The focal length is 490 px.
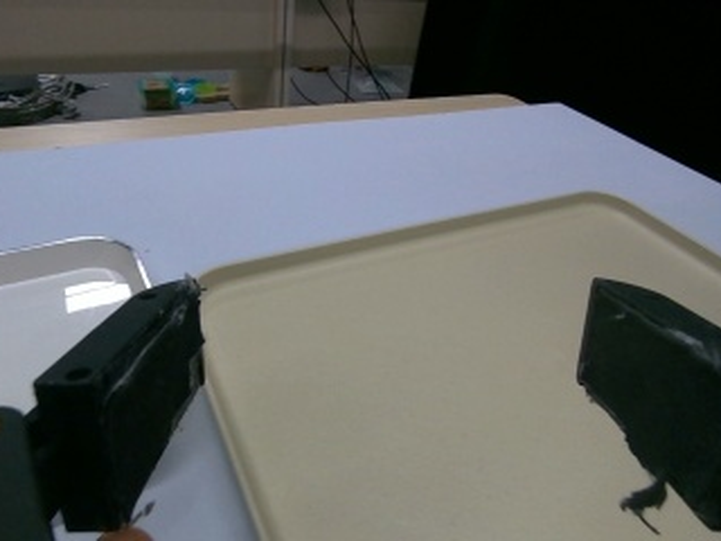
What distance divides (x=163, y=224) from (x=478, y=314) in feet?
0.754

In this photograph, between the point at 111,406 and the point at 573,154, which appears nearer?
the point at 111,406

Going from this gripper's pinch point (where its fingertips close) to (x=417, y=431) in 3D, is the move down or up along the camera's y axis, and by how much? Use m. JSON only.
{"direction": "down", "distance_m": 0.074}

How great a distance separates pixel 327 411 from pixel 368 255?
134 mm

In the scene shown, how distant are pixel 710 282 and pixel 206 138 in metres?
0.450

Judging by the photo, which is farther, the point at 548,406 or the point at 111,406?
the point at 548,406

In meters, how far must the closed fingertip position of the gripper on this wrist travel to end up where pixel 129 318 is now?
0.057

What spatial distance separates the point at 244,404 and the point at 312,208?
194mm

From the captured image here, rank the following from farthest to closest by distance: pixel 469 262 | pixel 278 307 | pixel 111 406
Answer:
pixel 469 262 → pixel 278 307 → pixel 111 406

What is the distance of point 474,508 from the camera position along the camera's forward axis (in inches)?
8.63

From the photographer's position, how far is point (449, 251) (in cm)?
37.3

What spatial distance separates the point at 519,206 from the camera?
42.1 centimetres

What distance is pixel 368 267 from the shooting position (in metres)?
0.343

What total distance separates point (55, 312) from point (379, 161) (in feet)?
1.013

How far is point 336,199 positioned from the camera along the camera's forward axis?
411 mm

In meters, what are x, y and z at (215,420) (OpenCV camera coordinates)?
(-0.069, 0.071, 0.231)

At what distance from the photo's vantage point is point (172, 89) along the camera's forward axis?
71.66 inches

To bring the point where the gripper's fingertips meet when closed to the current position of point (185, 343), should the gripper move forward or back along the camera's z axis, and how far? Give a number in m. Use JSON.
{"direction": "back", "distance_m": 0.026}

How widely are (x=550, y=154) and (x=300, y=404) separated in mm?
440

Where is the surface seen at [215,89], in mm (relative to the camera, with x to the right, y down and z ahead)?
(-527, -657, 1760)

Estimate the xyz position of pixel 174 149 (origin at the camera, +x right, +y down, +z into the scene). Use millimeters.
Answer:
(-167, -108, 435)

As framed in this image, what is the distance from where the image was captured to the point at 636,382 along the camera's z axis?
8.3cm

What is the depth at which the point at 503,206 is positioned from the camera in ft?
1.356

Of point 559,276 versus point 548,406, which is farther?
point 559,276

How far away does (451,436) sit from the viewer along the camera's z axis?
0.811 feet

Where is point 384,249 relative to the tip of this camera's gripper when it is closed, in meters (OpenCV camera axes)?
(0.009, -0.023, 0.246)

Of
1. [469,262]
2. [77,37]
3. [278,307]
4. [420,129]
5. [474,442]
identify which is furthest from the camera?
[77,37]
